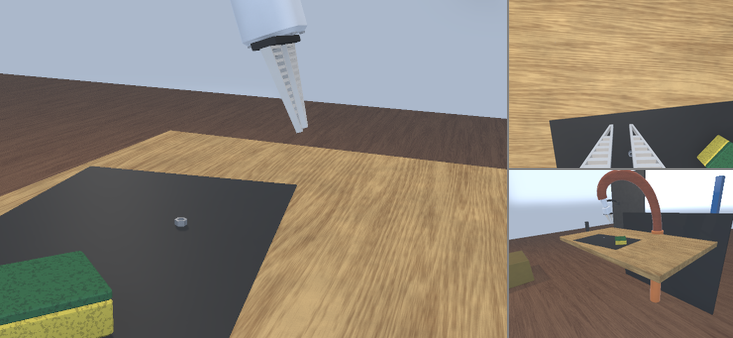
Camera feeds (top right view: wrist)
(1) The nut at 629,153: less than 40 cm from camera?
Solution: Yes
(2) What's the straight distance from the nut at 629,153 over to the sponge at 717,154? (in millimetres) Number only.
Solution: 163
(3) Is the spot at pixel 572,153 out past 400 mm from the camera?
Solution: No
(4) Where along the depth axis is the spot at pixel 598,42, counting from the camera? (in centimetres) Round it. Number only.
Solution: 21
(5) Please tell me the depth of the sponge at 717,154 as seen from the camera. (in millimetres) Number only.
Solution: 207
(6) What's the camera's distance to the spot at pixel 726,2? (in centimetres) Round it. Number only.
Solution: 21
